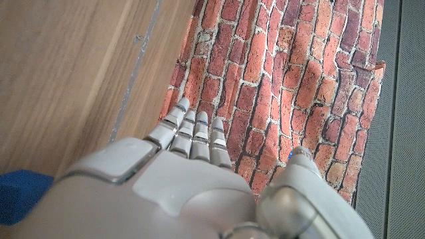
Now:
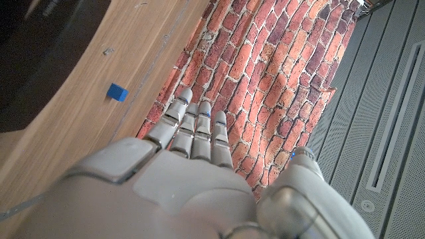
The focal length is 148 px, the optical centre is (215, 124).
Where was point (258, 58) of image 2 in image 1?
[275, 48]
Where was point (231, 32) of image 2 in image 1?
[234, 23]
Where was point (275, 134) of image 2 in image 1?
[320, 142]
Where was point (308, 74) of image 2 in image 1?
[345, 51]
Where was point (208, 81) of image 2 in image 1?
[217, 95]
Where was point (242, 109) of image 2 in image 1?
[271, 121]
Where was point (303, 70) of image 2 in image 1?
[338, 49]
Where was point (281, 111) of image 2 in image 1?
[322, 109]
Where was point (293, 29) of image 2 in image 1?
[311, 1]
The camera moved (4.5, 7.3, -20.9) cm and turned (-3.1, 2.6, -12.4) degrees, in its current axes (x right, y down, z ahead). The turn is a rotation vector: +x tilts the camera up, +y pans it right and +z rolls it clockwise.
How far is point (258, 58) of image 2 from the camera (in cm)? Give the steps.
Match in image 1: (275, 48)
Lens distortion: small, but non-square pixels can throw off triangulation
Estimated depth ≈ 82.8 cm
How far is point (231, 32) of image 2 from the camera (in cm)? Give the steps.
Match in image 1: (234, 23)
Lens distortion: small, but non-square pixels can throw off triangulation
Estimated depth ≈ 75.7 cm
